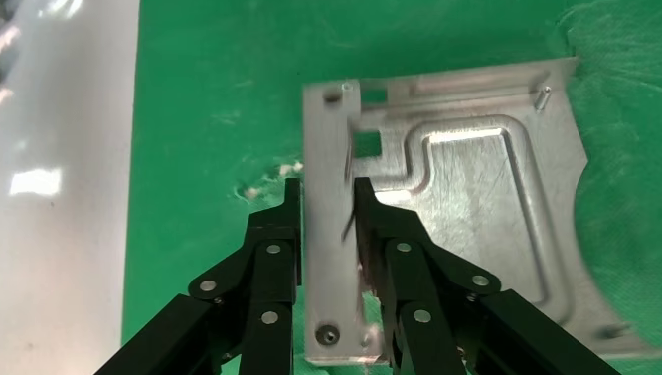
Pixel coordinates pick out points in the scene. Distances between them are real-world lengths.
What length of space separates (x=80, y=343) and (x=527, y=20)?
1.371 ft

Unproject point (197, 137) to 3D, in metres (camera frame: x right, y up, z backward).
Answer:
(-0.075, 0.028, -0.236)

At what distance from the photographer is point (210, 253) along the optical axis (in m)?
0.22

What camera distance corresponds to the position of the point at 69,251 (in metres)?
0.40

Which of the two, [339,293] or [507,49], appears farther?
[507,49]

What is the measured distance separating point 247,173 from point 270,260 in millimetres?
113

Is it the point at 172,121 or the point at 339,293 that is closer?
the point at 339,293

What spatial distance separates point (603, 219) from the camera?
0.18 metres

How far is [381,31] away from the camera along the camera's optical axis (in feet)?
0.73

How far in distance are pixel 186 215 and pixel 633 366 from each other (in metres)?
0.20

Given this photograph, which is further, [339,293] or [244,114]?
[244,114]

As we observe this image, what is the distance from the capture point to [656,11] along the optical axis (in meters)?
0.19

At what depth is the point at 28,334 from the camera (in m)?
0.39

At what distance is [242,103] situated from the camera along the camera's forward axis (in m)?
0.23

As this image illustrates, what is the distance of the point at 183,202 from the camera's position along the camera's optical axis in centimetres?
22.8

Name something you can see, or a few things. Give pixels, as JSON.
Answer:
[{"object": "flat ribbed plate", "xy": [472, 208]}]

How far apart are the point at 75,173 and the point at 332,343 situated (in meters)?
0.38

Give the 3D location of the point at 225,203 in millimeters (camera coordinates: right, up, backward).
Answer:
(-55, -8, -222)
